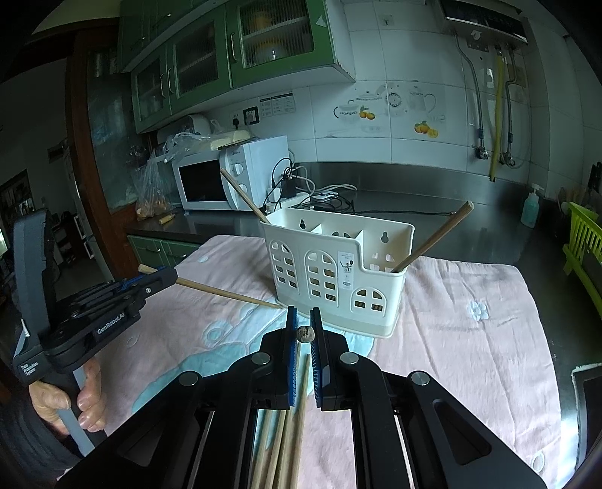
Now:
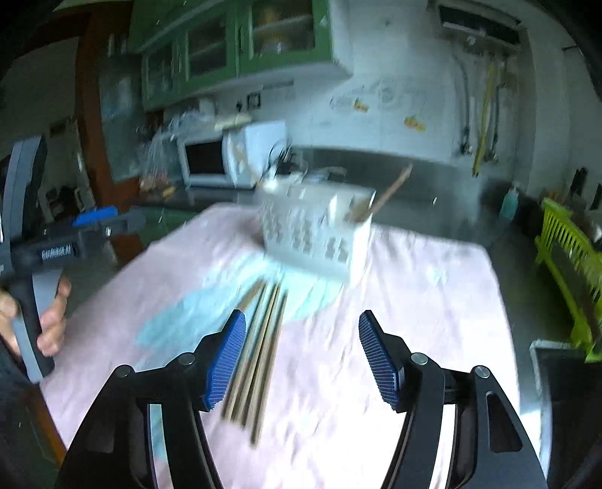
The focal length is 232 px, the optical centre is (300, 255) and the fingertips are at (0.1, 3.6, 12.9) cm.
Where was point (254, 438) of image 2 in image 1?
out of view
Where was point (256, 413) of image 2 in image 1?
out of view
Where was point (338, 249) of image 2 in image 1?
[371, 297]
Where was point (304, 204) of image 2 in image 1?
[323, 241]
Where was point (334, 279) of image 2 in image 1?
[366, 332]
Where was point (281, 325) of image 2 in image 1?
[306, 397]
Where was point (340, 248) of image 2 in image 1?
[374, 296]
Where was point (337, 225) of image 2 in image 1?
[369, 271]
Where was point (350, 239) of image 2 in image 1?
[388, 287]
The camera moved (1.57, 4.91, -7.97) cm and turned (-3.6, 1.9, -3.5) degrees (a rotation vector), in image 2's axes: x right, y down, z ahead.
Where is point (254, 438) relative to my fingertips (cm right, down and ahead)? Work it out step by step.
In image 1: out of view, so can't triangulate
Depth: about 18.3 cm
Right of the camera: about -4.7 cm
Down from the camera: about 19.1 cm
From the fingertips = (right, down, depth) - fingertips = (-4.7, 19.1, 18.3) - (0.1, 3.6, 12.9) = (-4.8, 15.5, 5.4) cm
Between the fingers? no
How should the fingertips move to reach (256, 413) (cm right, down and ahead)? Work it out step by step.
In image 1: out of view, so can't triangulate
Depth: about 20.9 cm
Right of the camera: about -4.9 cm
Down from the camera: about 17.3 cm
From the fingertips = (right, down, depth) - fingertips = (-4.9, 17.3, 20.9) - (0.1, 3.6, 12.9) = (-5.0, 13.7, 8.0) cm
Between the fingers? no
